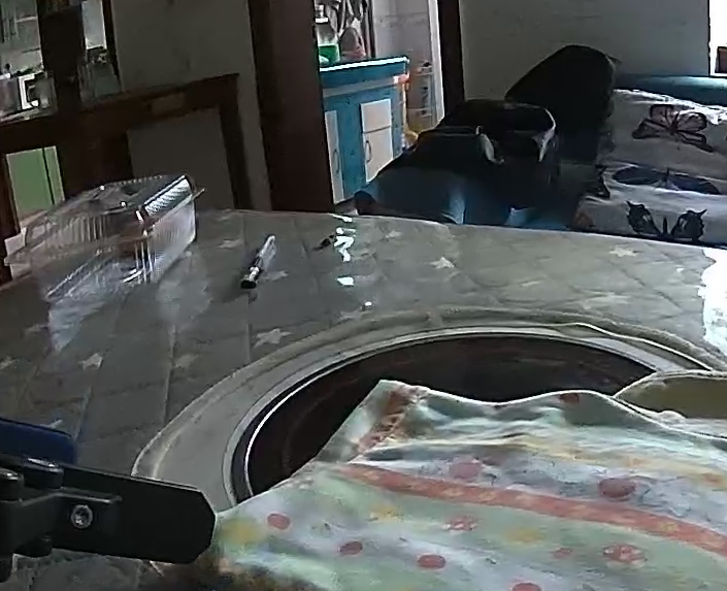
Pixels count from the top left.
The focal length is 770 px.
Which sits further from the lens, point (382,106) or point (595,481)?
It would be point (382,106).

Let me know whether point (391,556) is farther from the camera than 4 inches. (yes/no)
Yes.

Camera-to-point (52,363) range? A rough figure will do.
Somewhere near 21 inches.

